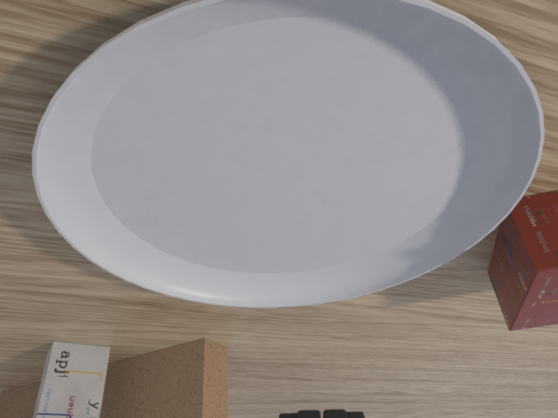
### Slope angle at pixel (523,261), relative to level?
Around 90 deg.

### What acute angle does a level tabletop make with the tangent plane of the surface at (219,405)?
Around 90 deg.

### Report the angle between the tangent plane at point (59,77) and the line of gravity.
Around 90 deg.

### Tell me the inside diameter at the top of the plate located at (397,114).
Around 0.199 m.

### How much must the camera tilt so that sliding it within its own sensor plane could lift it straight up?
Around 35 deg.

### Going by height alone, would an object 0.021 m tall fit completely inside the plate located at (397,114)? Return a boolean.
False

